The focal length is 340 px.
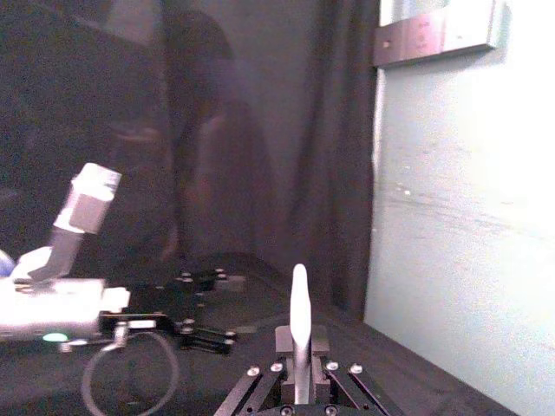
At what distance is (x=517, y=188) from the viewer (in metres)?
0.627

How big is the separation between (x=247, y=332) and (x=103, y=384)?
0.203 metres

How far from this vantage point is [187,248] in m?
0.852

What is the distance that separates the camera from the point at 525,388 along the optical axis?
640 millimetres

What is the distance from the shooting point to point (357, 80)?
83.1cm

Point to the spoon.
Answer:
(299, 313)

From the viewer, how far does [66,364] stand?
44.1cm

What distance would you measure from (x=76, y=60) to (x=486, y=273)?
0.927 m

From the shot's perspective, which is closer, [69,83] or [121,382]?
[121,382]

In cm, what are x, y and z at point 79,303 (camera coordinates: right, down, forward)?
(-18.8, 9.0, 32.2)

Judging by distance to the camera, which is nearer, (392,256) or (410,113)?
(410,113)

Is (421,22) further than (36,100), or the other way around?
(421,22)

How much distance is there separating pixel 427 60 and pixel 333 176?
33.3 centimetres

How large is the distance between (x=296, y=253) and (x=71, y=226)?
69.0cm

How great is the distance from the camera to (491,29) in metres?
0.614

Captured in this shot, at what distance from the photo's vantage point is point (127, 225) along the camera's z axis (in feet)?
2.537

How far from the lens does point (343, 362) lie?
18.17 inches

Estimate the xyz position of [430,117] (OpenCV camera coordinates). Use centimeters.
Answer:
(34.3, -20.4, 75.8)
